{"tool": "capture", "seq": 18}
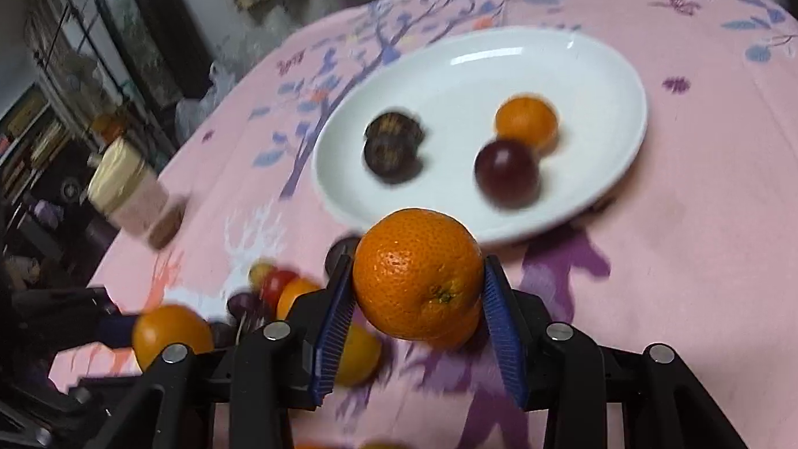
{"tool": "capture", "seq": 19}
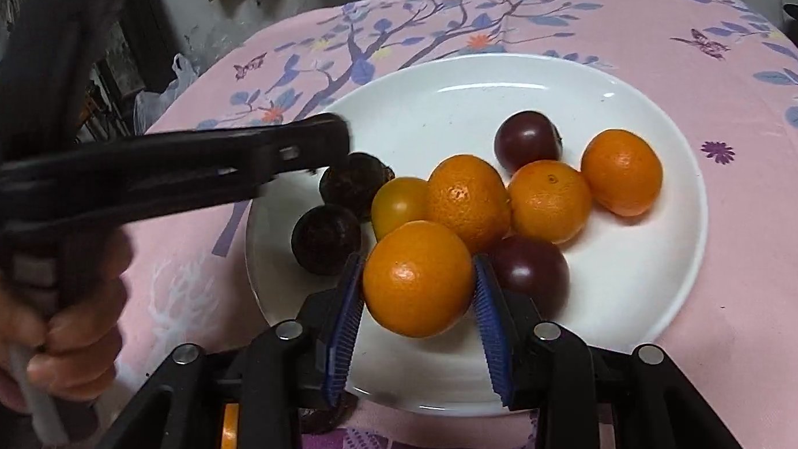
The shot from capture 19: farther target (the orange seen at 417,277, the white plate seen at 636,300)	The white plate
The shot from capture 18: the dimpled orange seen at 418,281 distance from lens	100 mm
